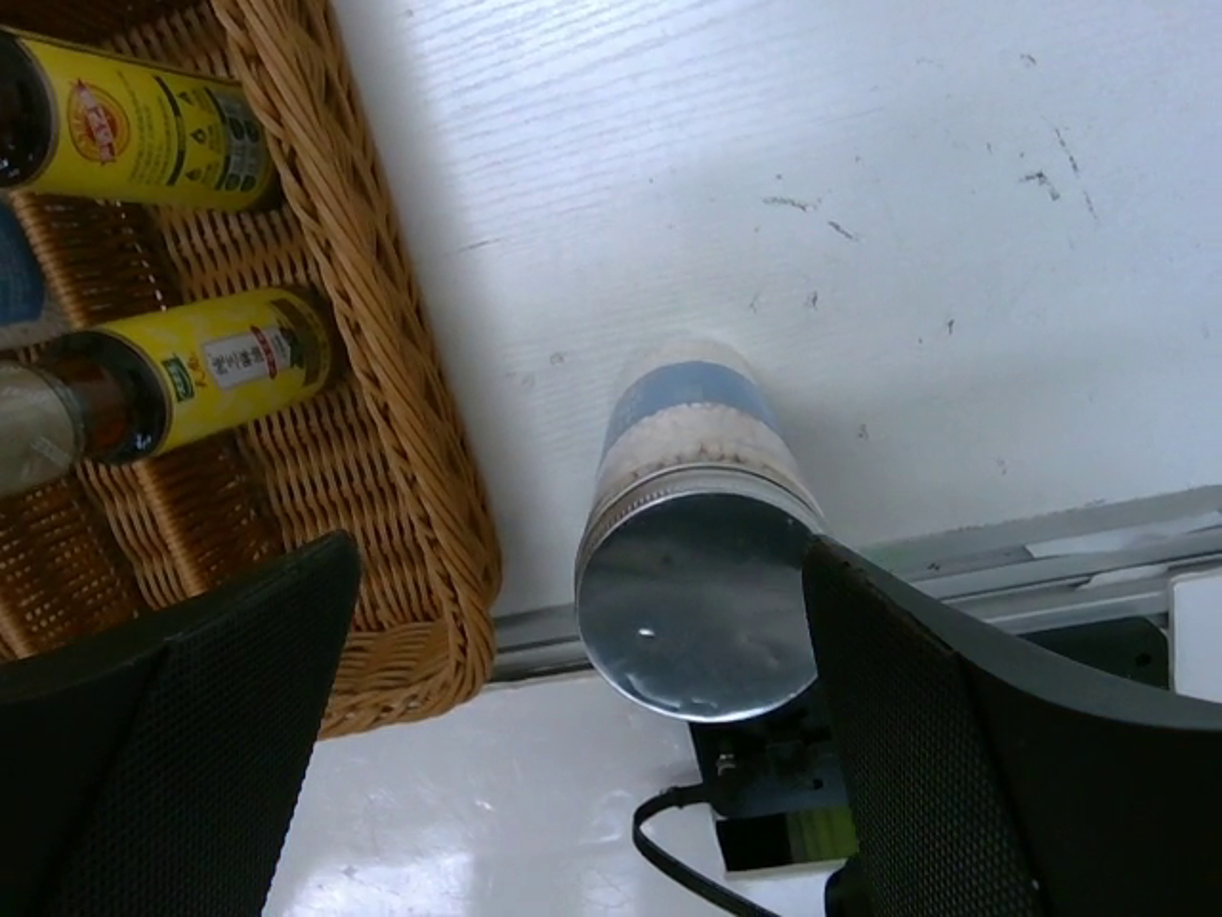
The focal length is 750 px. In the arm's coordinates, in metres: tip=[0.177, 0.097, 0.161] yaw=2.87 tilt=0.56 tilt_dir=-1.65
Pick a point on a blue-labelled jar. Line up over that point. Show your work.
Blue-labelled jar: at (697, 602)
Where the gripper would land: (593, 517)
Error right in the picture ≈ 0.024 m
Error up in the picture ≈ -0.014 m
Picture right, in the arm's axes = (cos(yaw), sin(yaw)) = (cos(2.87), sin(2.87)) = (-0.963, 0.268)
Picture up, in the arm's axes = (-sin(yaw), cos(yaw)) = (-0.268, -0.963)
Move = error right × picture right + error up × picture up = 0.024 × (-0.963, 0.268) + (-0.014) × (-0.268, -0.963) = (-0.019, 0.020) m
Goal = tip + move = (0.177, 0.097) + (-0.019, 0.020) = (0.158, 0.117) m
Distance to move = √((-0.019)² + 0.020²) = 0.028 m
Lined up already (within 0.02 m)? 0.028 ≥ 0.02, so no
